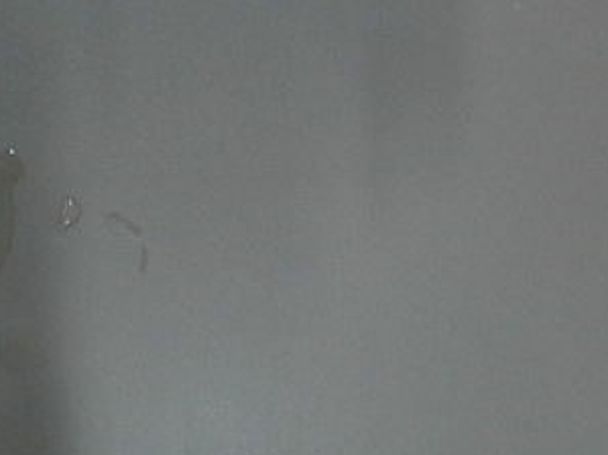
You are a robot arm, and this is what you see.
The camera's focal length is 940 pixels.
> Estimate how far from the lens the point at column 562, row 70 is.
about 0.378 m
> Could you work out the distance between the point at column 49, row 167 and the point at column 230, row 429?
about 0.124 m
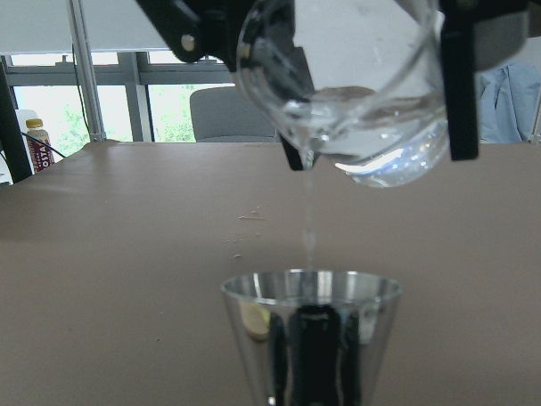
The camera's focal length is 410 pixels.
> Estimate how far from the lens the point at column 236, row 255 is.
about 0.552 m
> Could you work out the distance between the point at column 168, row 20 and the point at column 236, row 255?
about 0.441 m
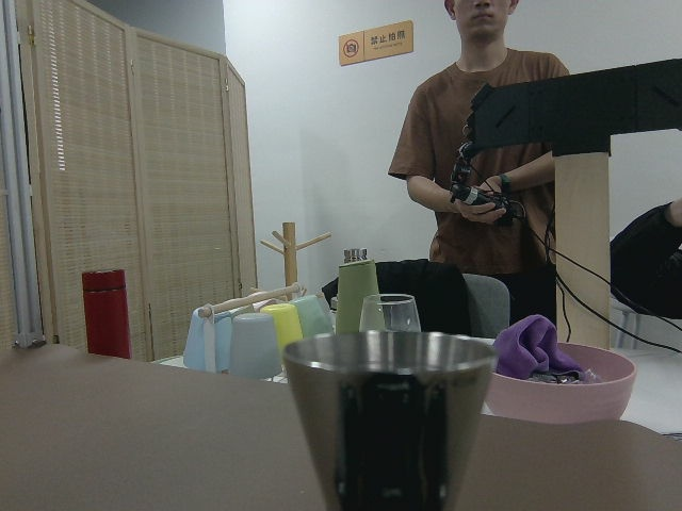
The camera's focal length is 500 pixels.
> Estimate how far from the lens the cup at pixel column 389, row 416 is.
about 0.197 m
> Could you work out the distance between the point at column 118, row 256 and the point at column 662, row 419?
about 1.448 m
